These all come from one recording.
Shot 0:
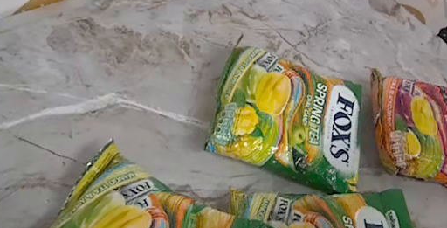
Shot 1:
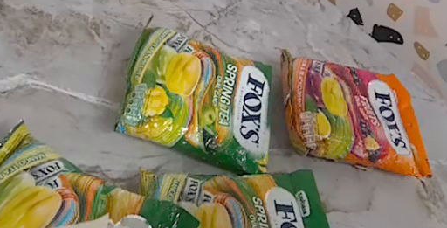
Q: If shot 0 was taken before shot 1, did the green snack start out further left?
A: no
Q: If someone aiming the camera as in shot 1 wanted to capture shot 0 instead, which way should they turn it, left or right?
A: left
